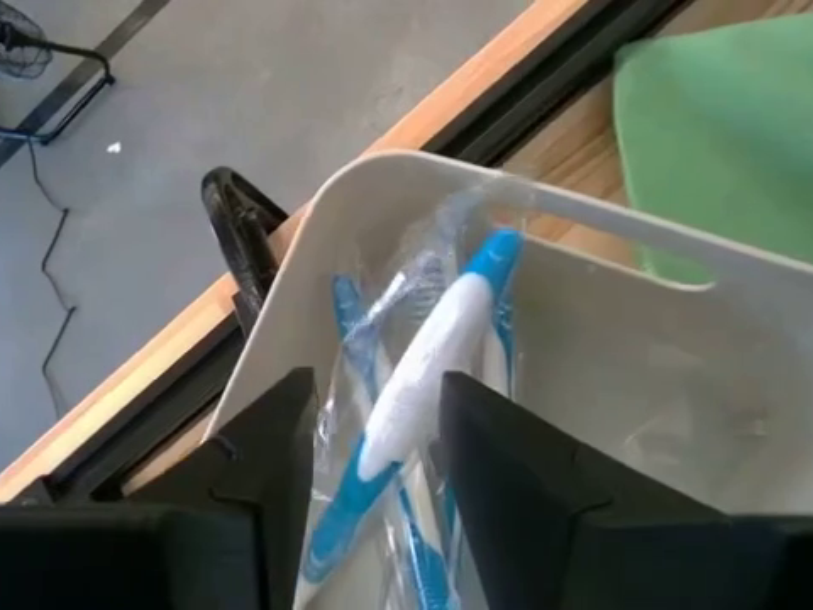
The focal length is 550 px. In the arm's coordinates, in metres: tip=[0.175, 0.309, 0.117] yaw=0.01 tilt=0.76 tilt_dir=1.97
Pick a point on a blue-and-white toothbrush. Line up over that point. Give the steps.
Blue-and-white toothbrush: at (415, 377)
Going straight down, the gripper lands at: (407, 421)
Error right in the image ≈ 0.003 m
Error up in the image ≈ 0.010 m
Image right, in the arm's axes = (cos(yaw), sin(yaw)) = (cos(0.01), sin(0.01)) = (1.000, 0.010)
Image up, in the arm's axes = (-sin(yaw), cos(yaw)) = (-0.010, 1.000)
Move = error right * image right + error up * image up = 0.003 * (1.000, 0.010) + 0.010 * (-0.010, 1.000) = (0.003, 0.010) m
Goal = tip + move = (0.175, 0.309) + (0.003, 0.010) = (0.178, 0.319) m
Distance to move = sqrt(0.003^2 + 0.010^2) = 0.010 m
Lined up before moving (within 0.02 m)? 0.010 < 0.02, so yes
